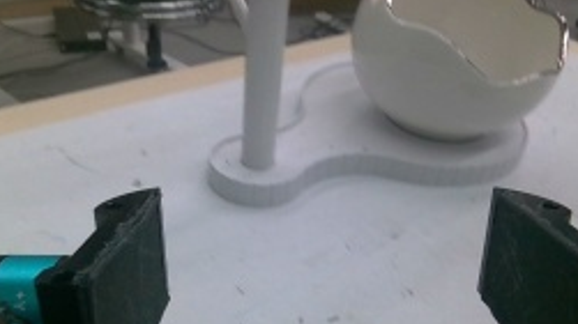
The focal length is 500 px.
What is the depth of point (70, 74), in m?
1.740
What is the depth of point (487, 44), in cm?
35.1
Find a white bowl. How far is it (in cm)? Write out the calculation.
Pixel: (431, 67)
Edges: (362, 3), (544, 93)
Apparent size = √((544 - 362)² + (93 - 3)²) = 203 px
Actual size ≈ 12.2 cm
Depth = focal length × actual size / apparent size = 500 × 12.2 / 203 = 30.0 cm
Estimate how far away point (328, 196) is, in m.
0.296
